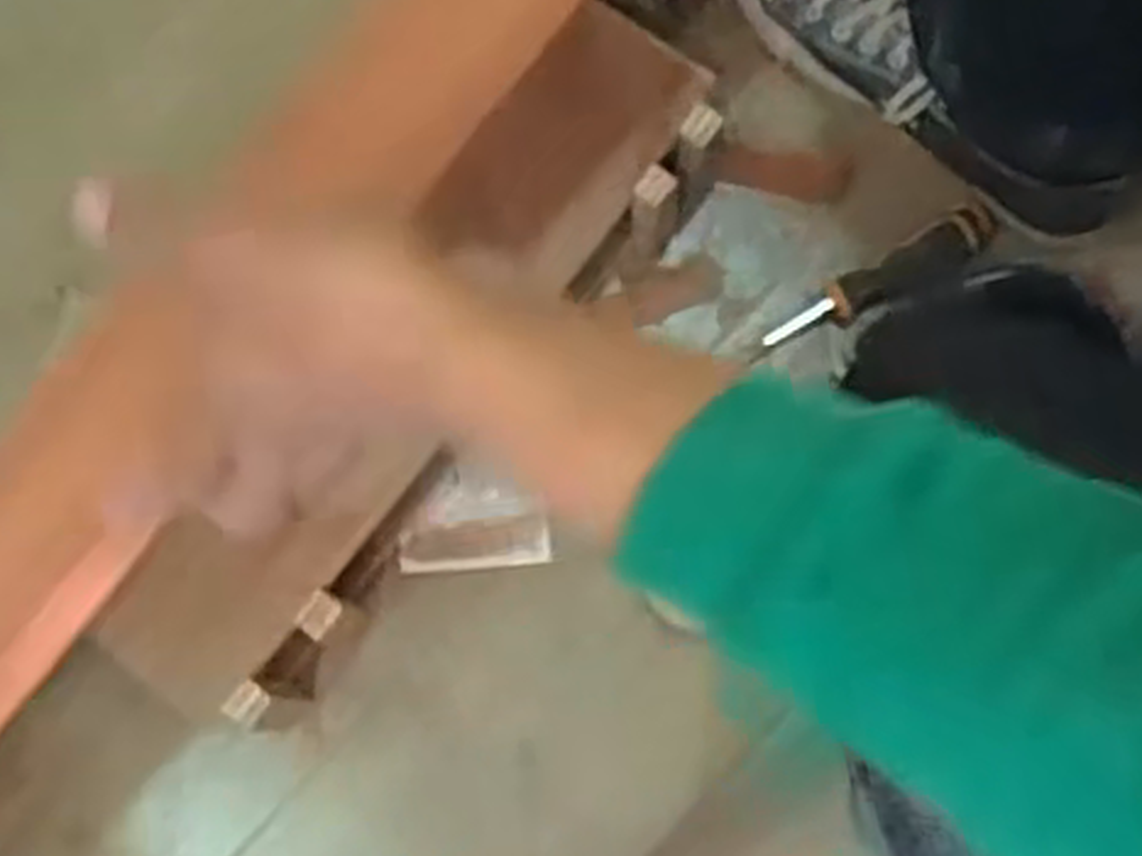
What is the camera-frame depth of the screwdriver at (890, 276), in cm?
85.5
